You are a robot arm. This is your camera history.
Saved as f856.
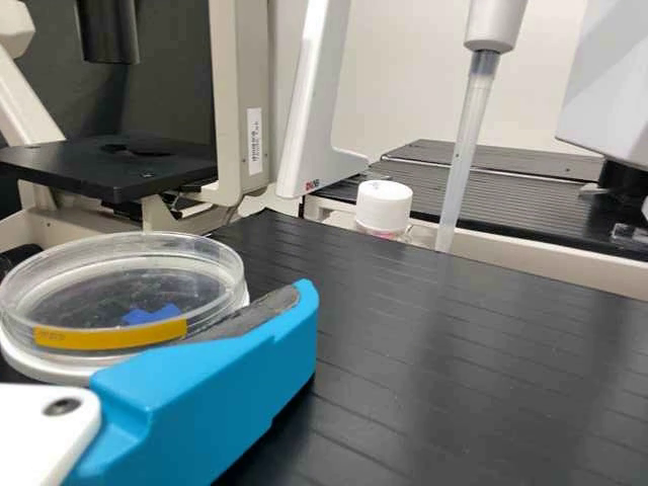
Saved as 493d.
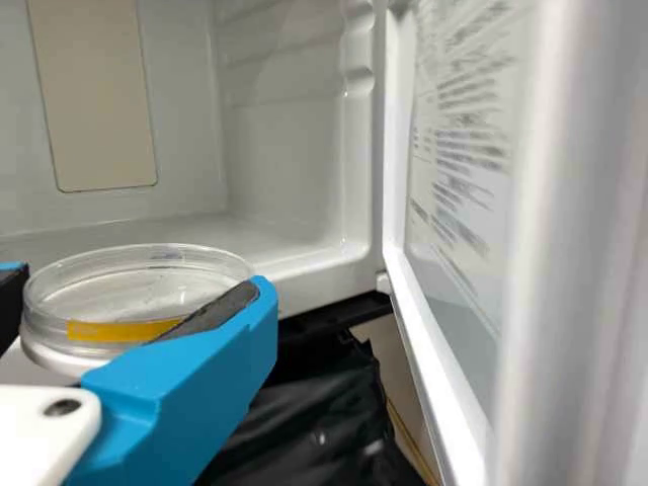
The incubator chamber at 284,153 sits 43.3 centimeters from the camera.
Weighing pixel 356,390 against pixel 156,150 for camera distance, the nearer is pixel 356,390.
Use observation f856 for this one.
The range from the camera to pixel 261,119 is 38.7 centimeters.
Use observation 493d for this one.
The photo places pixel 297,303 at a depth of 33.5 centimeters.
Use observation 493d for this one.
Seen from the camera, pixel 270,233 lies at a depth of 45.0 centimeters.
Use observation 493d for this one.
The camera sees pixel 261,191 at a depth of 47.4 centimeters.
